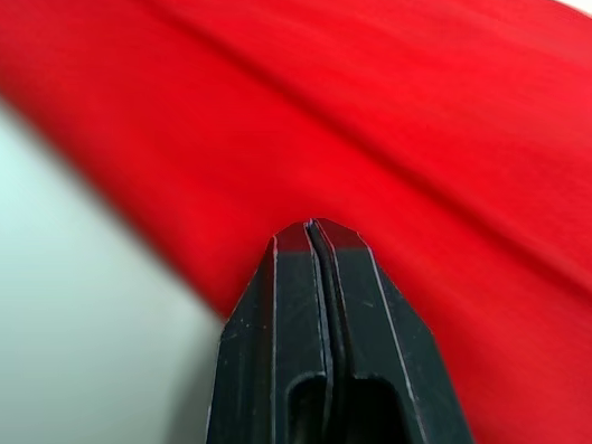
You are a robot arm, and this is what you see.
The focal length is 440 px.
Which would the camera see as farther away: point (351, 280) or point (264, 84)? Point (264, 84)
Work out which of point (221, 343) and point (570, 266) is closer to the camera. Point (221, 343)
Say the depth of point (263, 191). 104 mm
So how far away from us is point (411, 218) in this picture? 98 mm
What distance separates point (182, 396) from the camera? 82 mm
